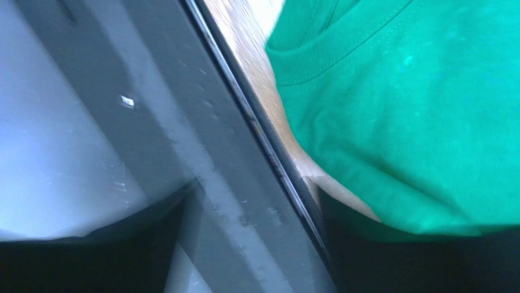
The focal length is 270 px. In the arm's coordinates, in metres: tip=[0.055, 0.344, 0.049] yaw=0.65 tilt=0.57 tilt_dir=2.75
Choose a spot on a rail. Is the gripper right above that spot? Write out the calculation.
Rail: pixel (261, 135)
Going straight down, the gripper lands at: (272, 155)
Gap right in the image ~ -0.008 m
Gap up in the image ~ 0.015 m
Image right, in the arm's axes = (cos(yaw), sin(yaw)) = (cos(0.65), sin(0.65)) = (0.796, 0.605)
Image up, in the arm's axes = (-sin(yaw), cos(yaw)) = (-0.605, 0.796)
Move = gap right * image right + gap up * image up = -0.008 * (0.796, 0.605) + 0.015 * (-0.605, 0.796) = (-0.015, 0.007) m
Target = tip + move = (0.055, 0.344) + (-0.015, 0.007) = (0.040, 0.351) m
Distance to move = sqrt((-0.015)**2 + 0.007**2) = 0.017 m
Lined up (within 0.02 m)? 0.017 < 0.02, so yes
